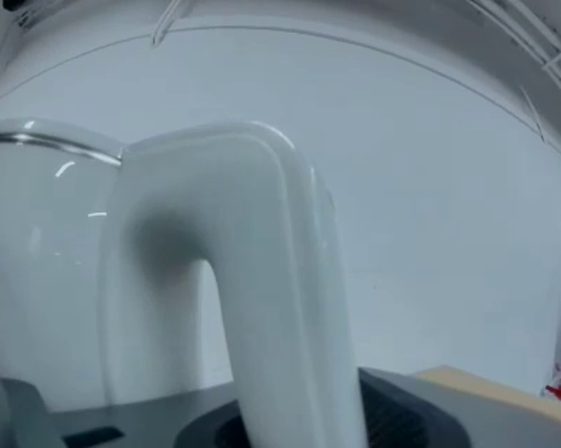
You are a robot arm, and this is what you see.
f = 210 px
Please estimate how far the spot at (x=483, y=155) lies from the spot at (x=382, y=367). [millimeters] I'd say 1008 mm.
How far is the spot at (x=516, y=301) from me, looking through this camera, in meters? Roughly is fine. About 0.50 m from the camera.
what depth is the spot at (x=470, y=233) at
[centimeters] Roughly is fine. Its depth is about 58 cm.
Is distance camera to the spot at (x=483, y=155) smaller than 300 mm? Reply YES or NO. NO
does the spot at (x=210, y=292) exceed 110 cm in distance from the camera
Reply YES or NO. NO
